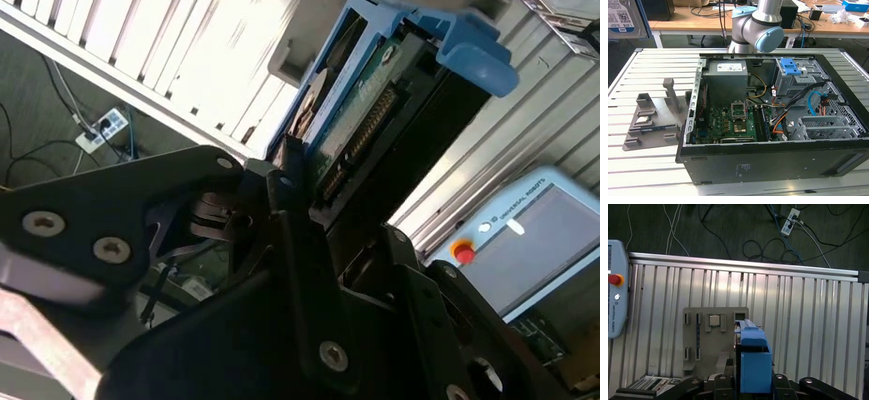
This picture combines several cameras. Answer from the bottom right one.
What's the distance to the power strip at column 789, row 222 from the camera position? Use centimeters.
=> ~136.1 cm
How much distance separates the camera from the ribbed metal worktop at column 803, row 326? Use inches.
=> ~20.5 in
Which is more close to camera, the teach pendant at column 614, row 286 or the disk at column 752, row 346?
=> The disk
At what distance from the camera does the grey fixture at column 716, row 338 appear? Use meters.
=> ~0.508 m
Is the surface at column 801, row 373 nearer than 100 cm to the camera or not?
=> Yes
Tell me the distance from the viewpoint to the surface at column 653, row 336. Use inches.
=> ~20.3 in
